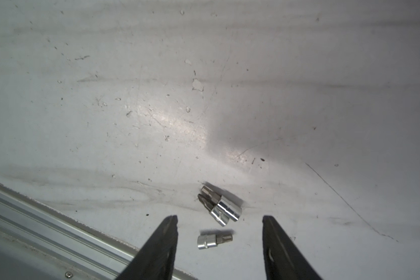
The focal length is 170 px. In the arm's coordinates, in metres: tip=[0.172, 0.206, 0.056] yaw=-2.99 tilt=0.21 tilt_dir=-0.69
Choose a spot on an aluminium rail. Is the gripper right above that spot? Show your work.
Aluminium rail: at (37, 213)
Going straight down, the gripper lands at: (229, 177)
Error right in the image ≈ -0.215 m
Error up in the image ≈ -0.065 m
Image right, in the arm's axes = (cos(yaw), sin(yaw)) = (cos(-2.99), sin(-2.99)) = (-0.989, -0.151)
Image up, in the arm's axes = (-sin(yaw), cos(yaw)) = (0.151, -0.989)
Move = error right * image right + error up * image up = -0.215 * (-0.989, -0.151) + (-0.065) * (0.151, -0.989) = (0.203, 0.097) m
Target = tip + move = (0.172, 0.206) + (0.203, 0.097) = (0.375, 0.303) m
Distance to move = sqrt(0.203^2 + 0.097^2) = 0.225 m
Lined up (within 0.02 m)? 0.225 >= 0.02, so no
